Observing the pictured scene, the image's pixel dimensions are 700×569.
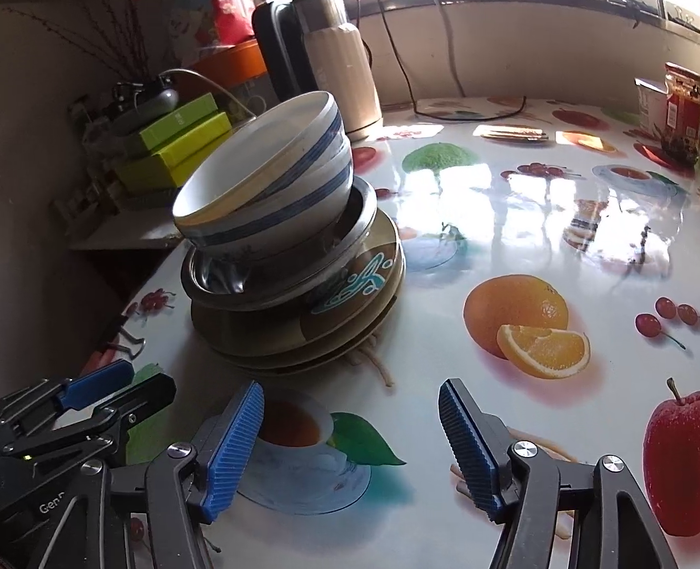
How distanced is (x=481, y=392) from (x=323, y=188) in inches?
4.88

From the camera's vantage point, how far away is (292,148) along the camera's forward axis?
0.12 m

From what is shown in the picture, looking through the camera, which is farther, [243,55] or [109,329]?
[243,55]

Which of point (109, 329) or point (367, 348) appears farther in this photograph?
point (109, 329)

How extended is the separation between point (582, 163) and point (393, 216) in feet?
0.74

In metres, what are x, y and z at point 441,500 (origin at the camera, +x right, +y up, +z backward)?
(0.040, -0.092, -0.112)

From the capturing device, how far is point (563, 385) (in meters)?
0.13

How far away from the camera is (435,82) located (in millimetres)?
547

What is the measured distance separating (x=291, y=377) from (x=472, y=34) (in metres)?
0.65

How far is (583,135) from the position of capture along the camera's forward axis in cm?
31.6

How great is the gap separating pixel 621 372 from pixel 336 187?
17.9 centimetres

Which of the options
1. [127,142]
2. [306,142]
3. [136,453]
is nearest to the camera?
[306,142]

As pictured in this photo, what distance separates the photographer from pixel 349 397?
0.534ft

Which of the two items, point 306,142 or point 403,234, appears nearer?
point 306,142

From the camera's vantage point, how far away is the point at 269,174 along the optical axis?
0.13m

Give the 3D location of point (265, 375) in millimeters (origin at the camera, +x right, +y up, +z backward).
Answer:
(-50, -54, -183)

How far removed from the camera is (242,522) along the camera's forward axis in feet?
0.40

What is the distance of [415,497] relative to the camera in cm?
11.7

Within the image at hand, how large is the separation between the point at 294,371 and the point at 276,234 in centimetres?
7.3

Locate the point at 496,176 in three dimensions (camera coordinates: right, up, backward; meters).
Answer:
(0.141, 0.105, -0.277)

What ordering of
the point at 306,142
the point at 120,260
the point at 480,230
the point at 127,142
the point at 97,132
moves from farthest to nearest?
the point at 120,260 > the point at 97,132 > the point at 127,142 > the point at 480,230 > the point at 306,142

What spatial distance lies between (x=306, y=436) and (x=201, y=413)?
0.08 m

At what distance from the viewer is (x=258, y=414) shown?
10.9cm
